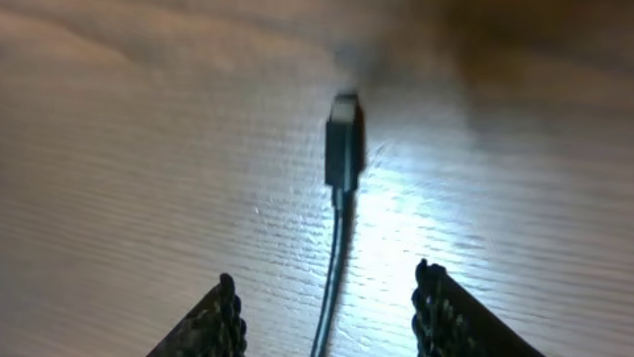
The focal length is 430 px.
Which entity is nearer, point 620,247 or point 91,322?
point 620,247

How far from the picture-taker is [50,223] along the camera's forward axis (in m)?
0.203

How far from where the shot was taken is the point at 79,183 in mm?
188

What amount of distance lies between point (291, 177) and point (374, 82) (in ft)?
0.150

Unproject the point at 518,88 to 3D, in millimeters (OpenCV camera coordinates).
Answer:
(58, -26, 122)

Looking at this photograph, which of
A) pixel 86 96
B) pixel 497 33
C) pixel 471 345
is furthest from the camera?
pixel 86 96

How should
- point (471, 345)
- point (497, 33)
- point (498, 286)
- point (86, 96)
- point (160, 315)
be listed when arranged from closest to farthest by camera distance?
1. point (471, 345)
2. point (497, 33)
3. point (498, 286)
4. point (86, 96)
5. point (160, 315)

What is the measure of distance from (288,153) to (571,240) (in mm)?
96

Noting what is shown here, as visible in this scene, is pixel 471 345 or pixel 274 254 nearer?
pixel 471 345

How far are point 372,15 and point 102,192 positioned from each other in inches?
5.39

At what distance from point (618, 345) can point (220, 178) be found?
0.148 metres

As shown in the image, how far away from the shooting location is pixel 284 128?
0.489 feet

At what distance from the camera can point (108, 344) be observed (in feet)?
0.733

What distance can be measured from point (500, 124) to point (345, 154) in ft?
0.157

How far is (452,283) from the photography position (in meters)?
0.085

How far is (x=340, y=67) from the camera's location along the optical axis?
0.444ft

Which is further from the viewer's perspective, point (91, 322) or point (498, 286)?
point (91, 322)

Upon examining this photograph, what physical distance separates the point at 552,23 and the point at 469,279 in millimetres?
86

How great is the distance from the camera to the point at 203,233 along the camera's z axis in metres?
0.177

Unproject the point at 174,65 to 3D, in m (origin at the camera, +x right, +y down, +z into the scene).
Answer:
(-0.051, -0.041, 0.152)

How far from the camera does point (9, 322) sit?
0.244m

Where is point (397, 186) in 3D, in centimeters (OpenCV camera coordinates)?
(2.7, 0.2, 14.5)

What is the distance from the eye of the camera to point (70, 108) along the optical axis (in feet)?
0.572
